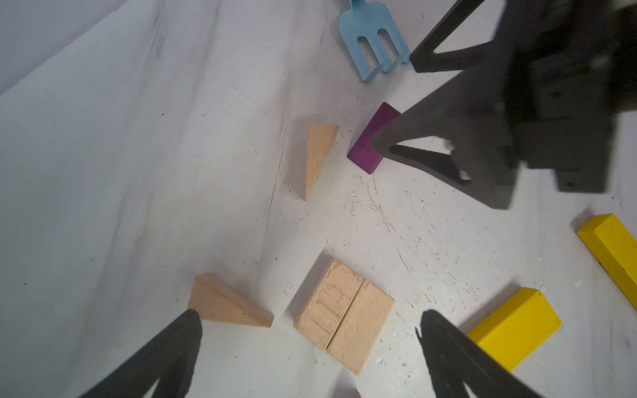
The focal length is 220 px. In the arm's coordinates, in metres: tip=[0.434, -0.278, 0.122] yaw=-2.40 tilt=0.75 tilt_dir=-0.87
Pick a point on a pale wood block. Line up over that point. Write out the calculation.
Pale wood block: at (350, 347)
Spot straight below the gripper: (310, 295)
Offset right in the image ≈ 0.031 m
Offset up in the image ≈ -0.035 m
Image right, in the arm's axes = (cos(yaw), sin(yaw)) = (cos(-2.40), sin(-2.40)) = (-0.737, -0.675)
Image up, in the arm's axes = (-sin(yaw), cos(yaw)) = (0.675, -0.737)
Move = offset right * image right + offset up * image up = 0.031 * (-0.737, -0.675) + (-0.035) * (0.675, -0.737) = (-0.046, 0.005) m
Goal = tip + move = (0.434, -0.278) + (-0.046, 0.005) = (0.388, -0.273) m
Distance to move = sqrt((-0.046)^2 + 0.005^2) = 0.046 m
Lined up to begin with (within 0.02 m)? 0.046 >= 0.02, so no
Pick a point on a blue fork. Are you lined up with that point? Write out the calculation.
Blue fork: at (368, 18)
Spot straight below the gripper: (310, 295)
Offset right in the image ≈ 0.066 m
Offset up in the image ≈ 0.265 m
Image right, in the arm's axes = (cos(yaw), sin(yaw)) = (cos(-2.40), sin(-2.40)) = (-0.737, -0.675)
Image up, in the arm's axes = (-sin(yaw), cos(yaw)) = (0.675, -0.737)
Move = offset right * image right + offset up * image up = 0.066 * (-0.737, -0.675) + 0.265 * (0.675, -0.737) = (0.130, -0.240) m
Goal = tip + move = (0.434, -0.278) + (0.130, -0.240) = (0.564, -0.518) m
Distance to move = sqrt(0.130^2 + (-0.240)^2) = 0.273 m
Lined up (within 0.02 m)? 0.273 >= 0.02, so no
